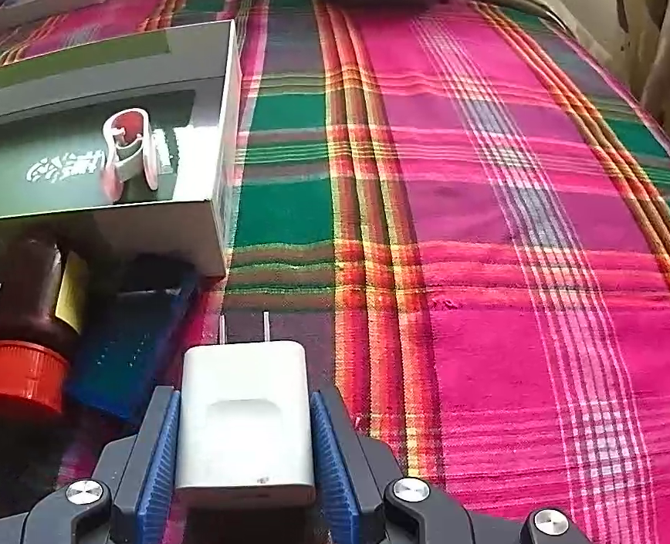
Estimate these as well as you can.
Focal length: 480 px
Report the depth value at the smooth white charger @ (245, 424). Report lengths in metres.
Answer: 0.105 m, roughly.
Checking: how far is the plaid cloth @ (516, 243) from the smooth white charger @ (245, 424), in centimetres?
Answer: That's roughly 12.4 cm.
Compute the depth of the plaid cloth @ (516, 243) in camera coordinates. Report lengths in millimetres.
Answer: About 175 mm.
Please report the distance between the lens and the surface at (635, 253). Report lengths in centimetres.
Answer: The depth is 17.6 cm.
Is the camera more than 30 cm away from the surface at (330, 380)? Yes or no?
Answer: No
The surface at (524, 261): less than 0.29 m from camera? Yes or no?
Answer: Yes
